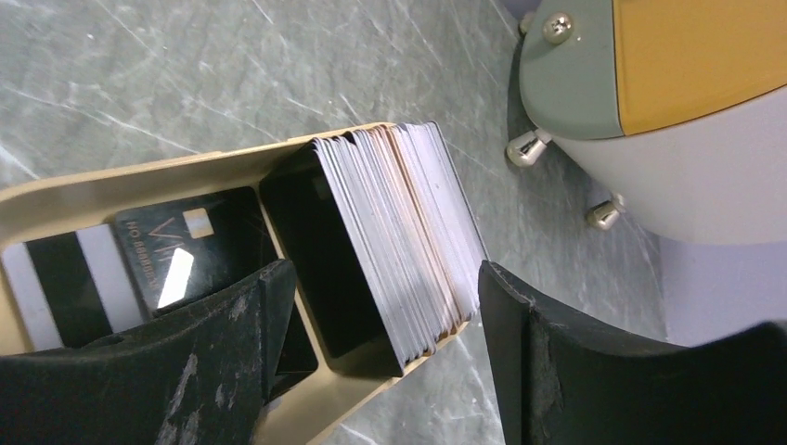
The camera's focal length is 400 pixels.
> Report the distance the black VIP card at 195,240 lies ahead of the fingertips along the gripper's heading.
10 mm
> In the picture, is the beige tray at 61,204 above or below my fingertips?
above
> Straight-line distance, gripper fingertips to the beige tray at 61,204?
101 mm
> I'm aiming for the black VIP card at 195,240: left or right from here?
left
